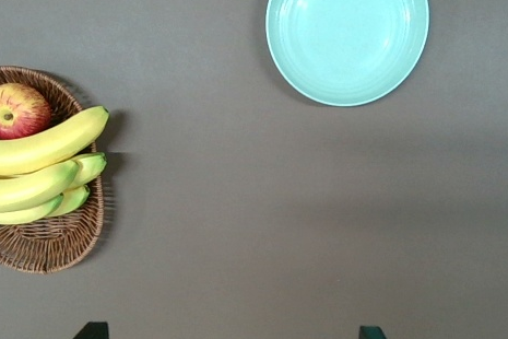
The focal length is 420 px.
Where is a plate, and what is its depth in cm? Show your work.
Location: (349, 12)
Opposite edges: (266, 20), (428, 20)
Apparent size = 428 - 266 = 162 px
Physical size ≈ 19.8 cm
Distance = focal length * physical size / apparent size = 420 * 19.8 / 162 = 51.3 cm
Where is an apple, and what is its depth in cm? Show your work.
Location: (13, 110)
Opposite edges: (15, 83), (15, 138)
Apparent size = 138 - 83 = 55 px
Physical size ≈ 6.5 cm
Distance = focal length * physical size / apparent size = 420 * 6.5 / 55 = 49.6 cm
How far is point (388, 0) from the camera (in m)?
0.524
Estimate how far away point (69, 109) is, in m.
0.541
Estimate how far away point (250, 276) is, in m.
0.618
